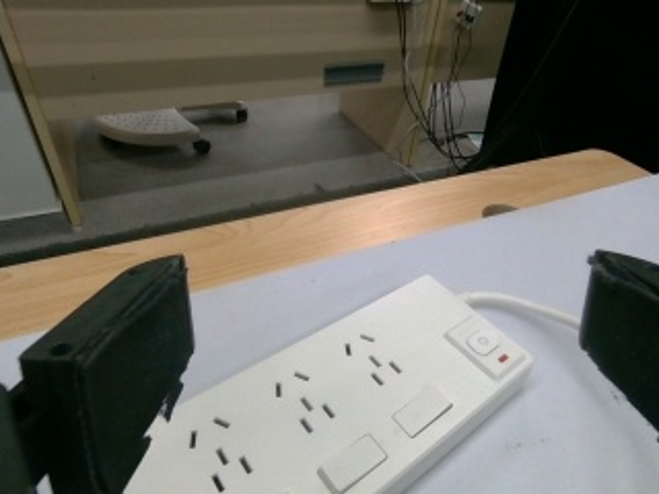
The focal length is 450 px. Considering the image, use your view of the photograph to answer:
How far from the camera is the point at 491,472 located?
0.219m

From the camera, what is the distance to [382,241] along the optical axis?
392 mm

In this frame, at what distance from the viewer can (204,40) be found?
1193mm

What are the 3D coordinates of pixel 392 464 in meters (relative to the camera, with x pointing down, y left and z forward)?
(0.095, -0.028, 0.195)

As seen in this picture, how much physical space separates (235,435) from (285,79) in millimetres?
1288

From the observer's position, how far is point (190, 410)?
20.9cm

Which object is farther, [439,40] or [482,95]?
[482,95]

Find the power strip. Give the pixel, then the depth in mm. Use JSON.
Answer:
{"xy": [344, 410], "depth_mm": 213}

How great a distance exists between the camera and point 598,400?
10.01 inches

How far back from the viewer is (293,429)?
0.672ft

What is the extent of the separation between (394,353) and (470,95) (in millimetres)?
1600

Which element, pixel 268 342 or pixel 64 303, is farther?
pixel 64 303

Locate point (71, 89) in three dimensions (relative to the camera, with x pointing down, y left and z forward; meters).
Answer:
(-0.402, 0.658, 1.145)

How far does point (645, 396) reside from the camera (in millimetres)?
77

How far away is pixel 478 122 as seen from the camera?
1758 millimetres

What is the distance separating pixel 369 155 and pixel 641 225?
1.469 meters

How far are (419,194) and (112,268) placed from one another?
0.290 m

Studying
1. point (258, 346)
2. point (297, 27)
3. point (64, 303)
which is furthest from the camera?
point (297, 27)
